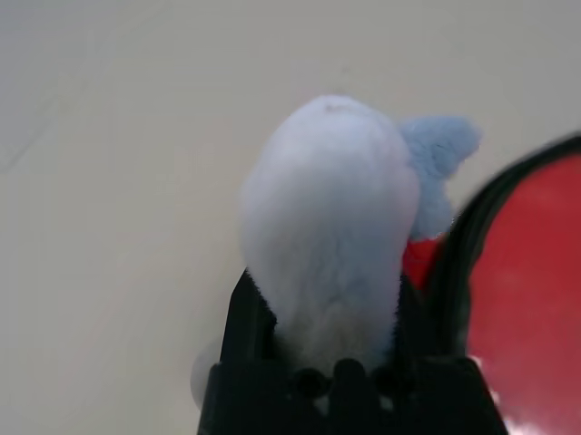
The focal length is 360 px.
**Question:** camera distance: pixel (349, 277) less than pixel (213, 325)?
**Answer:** Yes

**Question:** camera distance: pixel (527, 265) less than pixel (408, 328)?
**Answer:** No

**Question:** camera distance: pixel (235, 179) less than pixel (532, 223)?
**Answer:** No

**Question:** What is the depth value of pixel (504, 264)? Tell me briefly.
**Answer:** The camera is 14.8cm from pixel (504, 264).

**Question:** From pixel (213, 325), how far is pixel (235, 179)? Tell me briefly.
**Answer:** About 8.4cm, straight-line.

